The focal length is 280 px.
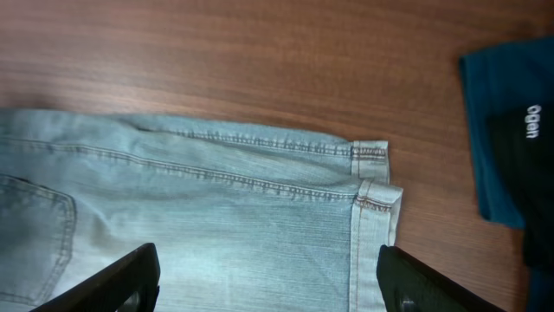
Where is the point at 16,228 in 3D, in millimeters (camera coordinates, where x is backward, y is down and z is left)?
(-316, 83, 292)

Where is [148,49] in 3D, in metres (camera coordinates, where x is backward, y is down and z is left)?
(-0.316, -0.119, 0.142)

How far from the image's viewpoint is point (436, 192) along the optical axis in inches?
10.73

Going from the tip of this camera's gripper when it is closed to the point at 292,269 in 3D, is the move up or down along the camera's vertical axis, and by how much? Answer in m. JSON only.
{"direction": "down", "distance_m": 0.081}

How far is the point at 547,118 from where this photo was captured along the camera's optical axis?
0.238 m

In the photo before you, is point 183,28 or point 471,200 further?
point 183,28

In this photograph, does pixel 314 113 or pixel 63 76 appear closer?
pixel 314 113

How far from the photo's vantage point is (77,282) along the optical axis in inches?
11.97

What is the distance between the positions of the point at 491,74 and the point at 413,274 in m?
0.275

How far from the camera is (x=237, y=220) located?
29.1 cm

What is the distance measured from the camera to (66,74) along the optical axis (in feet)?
1.065

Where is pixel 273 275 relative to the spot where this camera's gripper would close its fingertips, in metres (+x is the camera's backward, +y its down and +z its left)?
(-0.188, 0.086, 0.001)

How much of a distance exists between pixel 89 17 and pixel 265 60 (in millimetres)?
218

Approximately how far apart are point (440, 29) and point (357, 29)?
0.269ft

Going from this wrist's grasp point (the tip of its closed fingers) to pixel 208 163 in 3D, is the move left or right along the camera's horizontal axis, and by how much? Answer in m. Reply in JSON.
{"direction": "left", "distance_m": 0.070}

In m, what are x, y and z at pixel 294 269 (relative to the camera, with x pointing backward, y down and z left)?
(-0.281, 0.115, -0.020)

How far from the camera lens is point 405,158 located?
0.278m

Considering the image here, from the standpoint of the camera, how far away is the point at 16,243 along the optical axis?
0.315 meters

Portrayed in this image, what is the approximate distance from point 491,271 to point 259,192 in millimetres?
233

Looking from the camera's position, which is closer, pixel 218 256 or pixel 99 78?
pixel 218 256

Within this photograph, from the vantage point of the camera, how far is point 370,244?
0.275 m

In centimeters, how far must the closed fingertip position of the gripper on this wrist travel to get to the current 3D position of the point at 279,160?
19.8

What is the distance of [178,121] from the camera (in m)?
0.306

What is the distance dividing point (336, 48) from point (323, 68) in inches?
0.99

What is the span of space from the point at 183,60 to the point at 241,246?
0.211 meters
